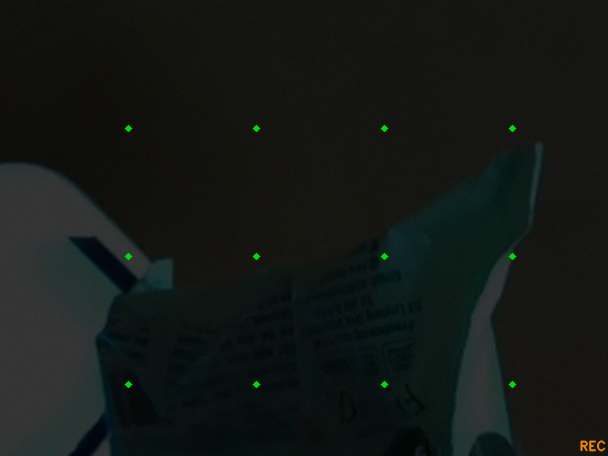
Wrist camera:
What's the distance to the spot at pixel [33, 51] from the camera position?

32.4 cm

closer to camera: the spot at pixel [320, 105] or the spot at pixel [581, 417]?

the spot at pixel [320, 105]

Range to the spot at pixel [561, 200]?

28.9 cm

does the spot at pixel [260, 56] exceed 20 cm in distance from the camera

yes

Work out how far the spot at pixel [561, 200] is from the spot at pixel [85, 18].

18.6 cm

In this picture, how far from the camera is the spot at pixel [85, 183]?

35.8 cm

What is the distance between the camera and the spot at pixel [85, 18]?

30.7 cm

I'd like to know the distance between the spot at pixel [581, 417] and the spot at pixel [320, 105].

18.8 cm

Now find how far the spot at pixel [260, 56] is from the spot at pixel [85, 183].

10.8 cm

